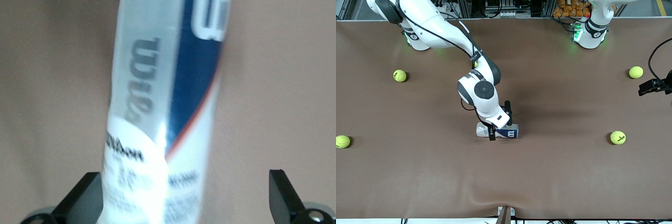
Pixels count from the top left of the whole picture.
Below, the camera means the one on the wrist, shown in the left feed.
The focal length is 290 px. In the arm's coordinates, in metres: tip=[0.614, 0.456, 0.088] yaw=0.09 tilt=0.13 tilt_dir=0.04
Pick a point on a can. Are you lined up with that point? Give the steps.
Can: pixel (167, 108)
Where the gripper would land: (186, 175)
Error right in the picture: about -0.009 m
Error up in the picture: about 0.041 m
Picture right, in the arm's axes = (cos(yaw), sin(yaw)) = (cos(0.09), sin(0.09)) = (0.996, 0.090)
Picture up, in the arm's axes = (-sin(yaw), cos(yaw)) = (-0.090, 0.996)
Move = error right * picture right + error up * picture up = -0.009 * (0.996, 0.090) + 0.041 * (-0.090, 0.996) = (-0.013, 0.040) m
Target = tip + move = (0.614, 0.456) + (-0.013, 0.040) = (0.601, 0.496) m
Distance to move = sqrt((-0.013)^2 + 0.040^2) = 0.042 m
Lined up (within 0.02 m)? 0.042 >= 0.02, so no
